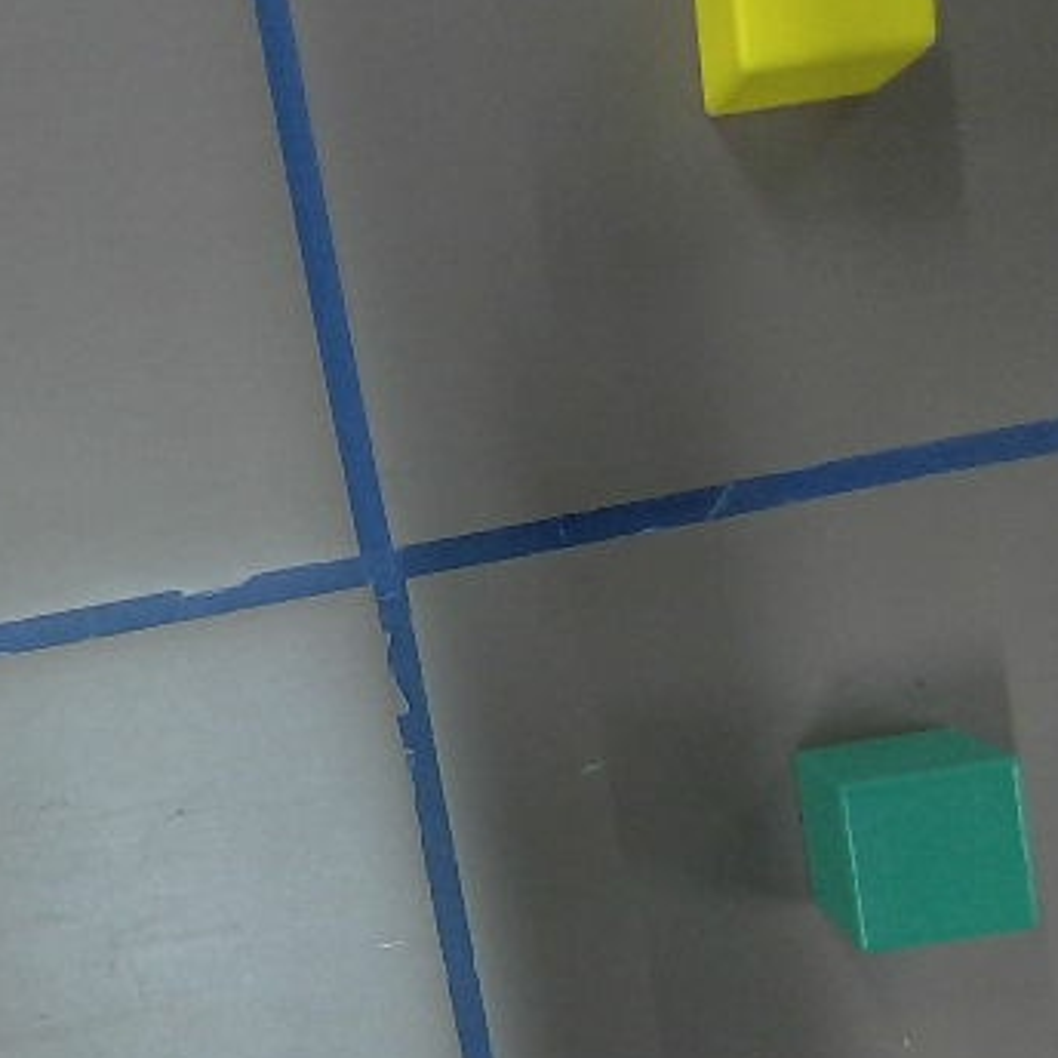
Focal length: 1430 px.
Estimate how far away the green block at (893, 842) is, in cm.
38.6
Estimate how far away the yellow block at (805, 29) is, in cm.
36.2
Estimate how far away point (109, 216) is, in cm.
42.5
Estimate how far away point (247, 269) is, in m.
0.425
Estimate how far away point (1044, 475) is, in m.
0.421
